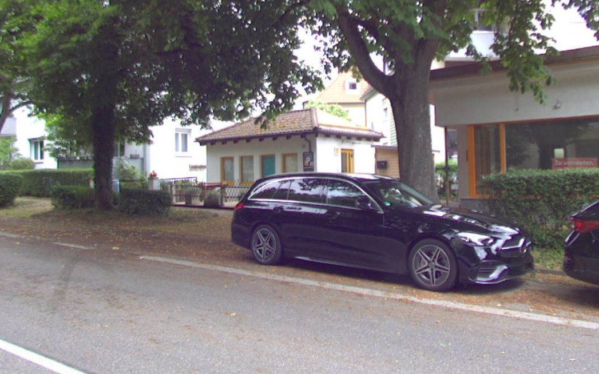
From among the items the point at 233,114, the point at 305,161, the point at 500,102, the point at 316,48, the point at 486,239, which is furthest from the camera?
the point at 305,161

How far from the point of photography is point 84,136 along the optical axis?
54.9 ft

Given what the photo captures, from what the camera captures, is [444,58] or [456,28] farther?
[444,58]

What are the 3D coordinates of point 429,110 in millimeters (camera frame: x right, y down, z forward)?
(2403, -1387, 10521)

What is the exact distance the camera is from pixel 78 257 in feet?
32.2

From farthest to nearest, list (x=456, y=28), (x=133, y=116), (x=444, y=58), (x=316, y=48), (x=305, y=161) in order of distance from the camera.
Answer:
(x=305, y=161) → (x=133, y=116) → (x=316, y=48) → (x=444, y=58) → (x=456, y=28)

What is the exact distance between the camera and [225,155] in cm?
2447

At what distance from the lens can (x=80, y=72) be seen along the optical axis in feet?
46.2

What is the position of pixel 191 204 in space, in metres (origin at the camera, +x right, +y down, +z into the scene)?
(-4.11, 0.64, 21.78)

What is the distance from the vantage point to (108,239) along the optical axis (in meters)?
12.7

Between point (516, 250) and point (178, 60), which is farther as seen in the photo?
point (178, 60)

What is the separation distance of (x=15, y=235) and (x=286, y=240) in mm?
7894

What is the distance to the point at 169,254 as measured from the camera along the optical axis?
10.2 metres

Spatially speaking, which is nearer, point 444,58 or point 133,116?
point 444,58

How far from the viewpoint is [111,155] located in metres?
17.4

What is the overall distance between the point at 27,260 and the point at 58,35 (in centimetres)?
523

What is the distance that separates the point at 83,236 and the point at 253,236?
238 inches

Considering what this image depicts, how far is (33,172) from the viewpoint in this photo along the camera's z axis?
93.2 feet

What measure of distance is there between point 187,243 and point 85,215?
6588mm

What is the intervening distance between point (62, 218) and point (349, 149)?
11133 mm

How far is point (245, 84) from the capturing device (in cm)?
1716

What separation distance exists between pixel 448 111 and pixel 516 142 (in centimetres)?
493

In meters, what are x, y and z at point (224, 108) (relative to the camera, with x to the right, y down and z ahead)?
(-2.25, -2.29, 17.02)
